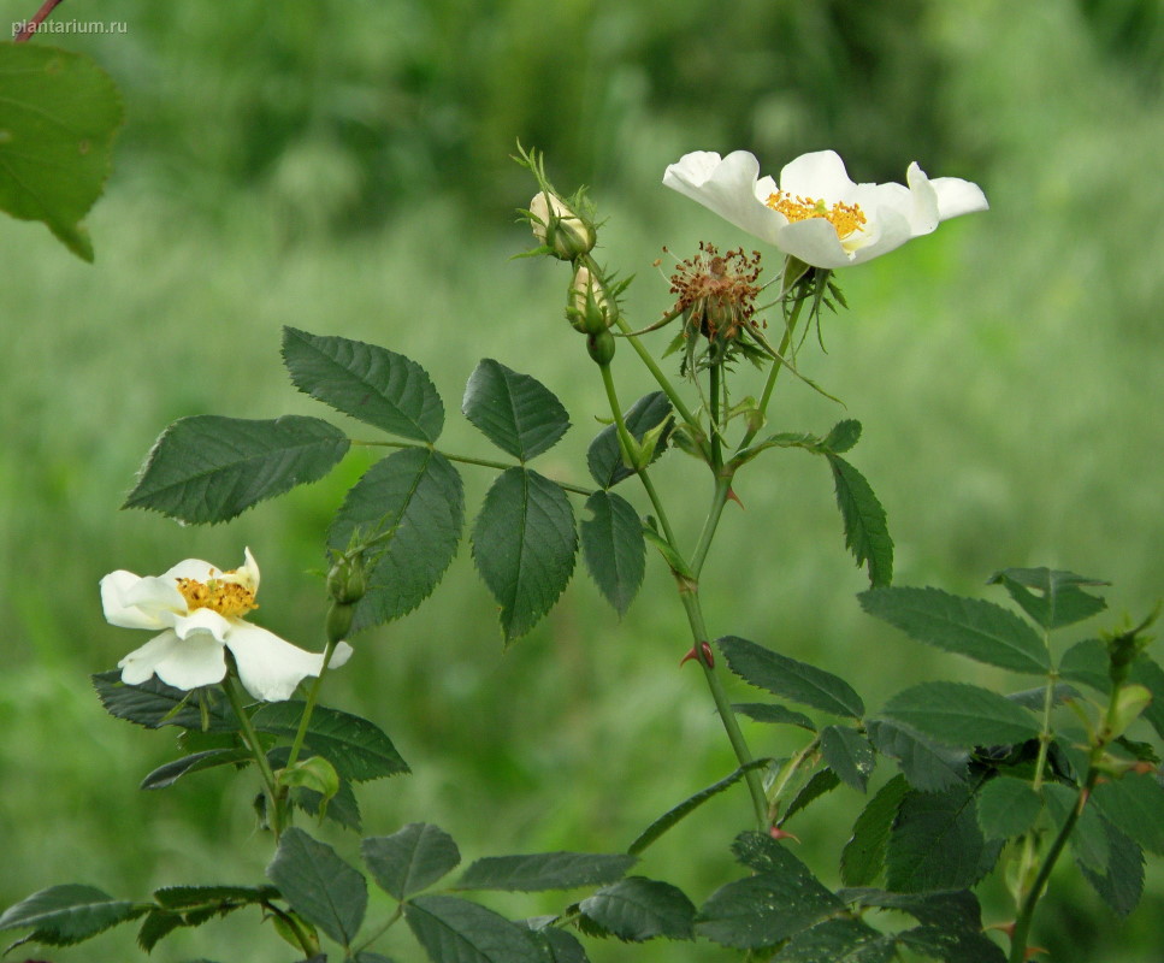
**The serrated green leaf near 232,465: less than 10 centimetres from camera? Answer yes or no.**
No

